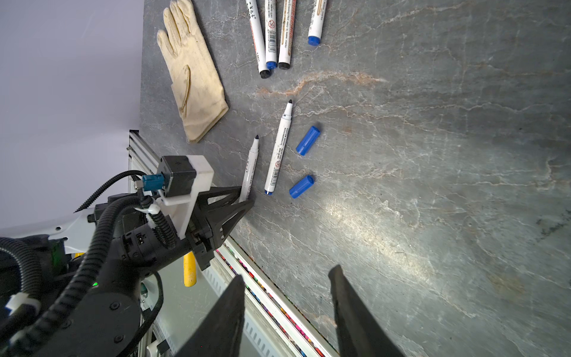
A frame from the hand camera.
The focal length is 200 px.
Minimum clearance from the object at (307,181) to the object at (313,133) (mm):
25 mm
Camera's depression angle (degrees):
52°
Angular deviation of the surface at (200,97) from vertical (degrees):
89°
